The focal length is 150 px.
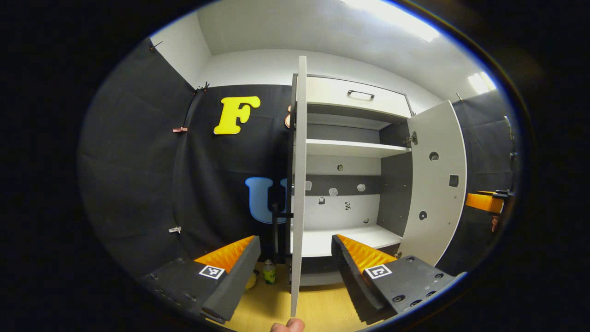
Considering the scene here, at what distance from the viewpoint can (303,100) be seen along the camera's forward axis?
0.733 feet

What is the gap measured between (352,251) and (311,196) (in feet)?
2.207

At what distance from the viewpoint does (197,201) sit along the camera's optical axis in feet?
2.544

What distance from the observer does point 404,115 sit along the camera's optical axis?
1.554 feet

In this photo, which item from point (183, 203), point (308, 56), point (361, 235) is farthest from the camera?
point (308, 56)

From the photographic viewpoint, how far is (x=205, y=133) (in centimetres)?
81.1

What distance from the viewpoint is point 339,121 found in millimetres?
668

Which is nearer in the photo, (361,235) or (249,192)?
(361,235)

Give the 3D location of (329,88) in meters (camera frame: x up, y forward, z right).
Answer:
(0.350, 0.479, 0.138)

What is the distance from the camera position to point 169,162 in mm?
655

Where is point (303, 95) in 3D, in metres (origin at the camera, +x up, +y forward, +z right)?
(0.142, 0.224, 0.016)

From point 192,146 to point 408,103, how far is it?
125.4 cm

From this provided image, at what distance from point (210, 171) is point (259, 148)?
350 millimetres

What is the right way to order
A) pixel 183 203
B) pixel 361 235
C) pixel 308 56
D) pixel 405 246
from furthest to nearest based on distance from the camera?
pixel 308 56 > pixel 183 203 > pixel 361 235 > pixel 405 246

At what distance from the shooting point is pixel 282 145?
86.0cm

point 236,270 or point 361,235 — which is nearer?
point 236,270

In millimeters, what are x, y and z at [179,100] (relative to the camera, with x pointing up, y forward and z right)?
(515, 664, -767)

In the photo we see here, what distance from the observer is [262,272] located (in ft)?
2.062

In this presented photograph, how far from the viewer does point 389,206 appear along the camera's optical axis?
0.643 m

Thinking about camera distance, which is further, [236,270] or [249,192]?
[249,192]

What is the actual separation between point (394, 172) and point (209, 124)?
3.744ft

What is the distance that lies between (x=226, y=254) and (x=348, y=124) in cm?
78.5

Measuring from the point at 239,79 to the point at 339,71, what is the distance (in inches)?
36.35
